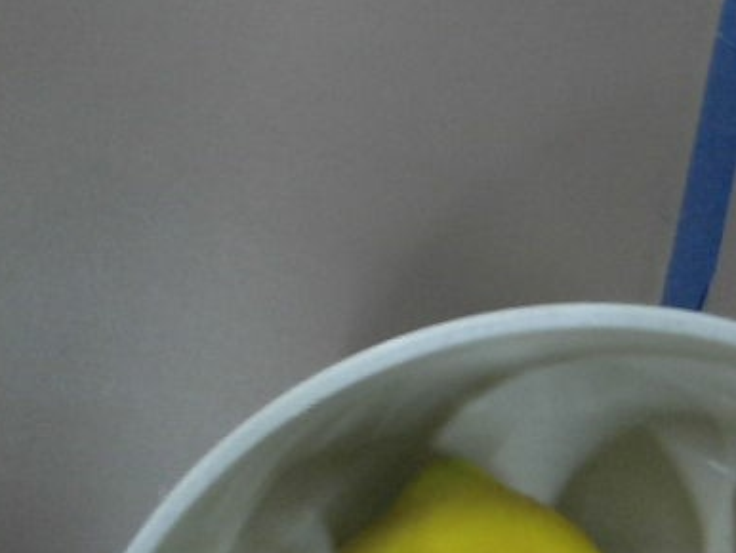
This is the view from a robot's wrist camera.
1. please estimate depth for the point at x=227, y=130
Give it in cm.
Roughly 19.2 centimetres from the viewpoint.
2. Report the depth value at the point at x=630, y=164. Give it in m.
The depth is 0.187 metres.
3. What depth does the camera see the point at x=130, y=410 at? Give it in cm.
It's about 19.4 centimetres away.
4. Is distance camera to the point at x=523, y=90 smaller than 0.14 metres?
nope
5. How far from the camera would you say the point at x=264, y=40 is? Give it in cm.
The depth is 19.1 centimetres.
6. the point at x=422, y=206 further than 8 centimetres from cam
yep
